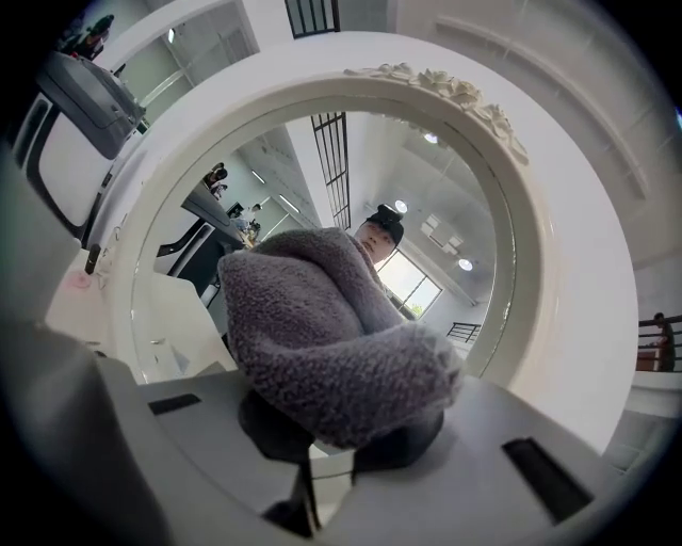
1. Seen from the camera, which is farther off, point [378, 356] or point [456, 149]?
Point [456, 149].
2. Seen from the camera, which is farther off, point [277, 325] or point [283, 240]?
Point [283, 240].
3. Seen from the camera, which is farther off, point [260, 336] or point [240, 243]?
Point [240, 243].
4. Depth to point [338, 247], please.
11.0 centimetres.
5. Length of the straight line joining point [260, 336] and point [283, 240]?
6.9 centimetres.
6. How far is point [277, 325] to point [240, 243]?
107.4 centimetres.
